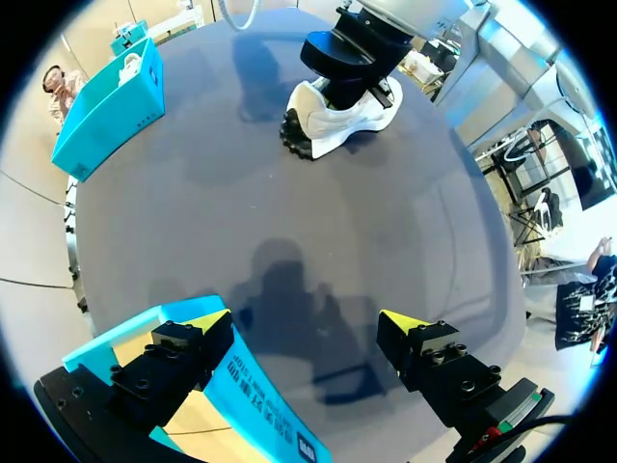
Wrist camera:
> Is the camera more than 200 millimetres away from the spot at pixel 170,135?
yes
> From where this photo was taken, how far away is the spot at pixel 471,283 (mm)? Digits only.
303
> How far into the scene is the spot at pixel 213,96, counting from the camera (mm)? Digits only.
331
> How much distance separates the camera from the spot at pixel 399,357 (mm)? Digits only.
77
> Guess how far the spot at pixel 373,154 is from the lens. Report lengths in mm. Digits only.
330
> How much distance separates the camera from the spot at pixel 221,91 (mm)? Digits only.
336
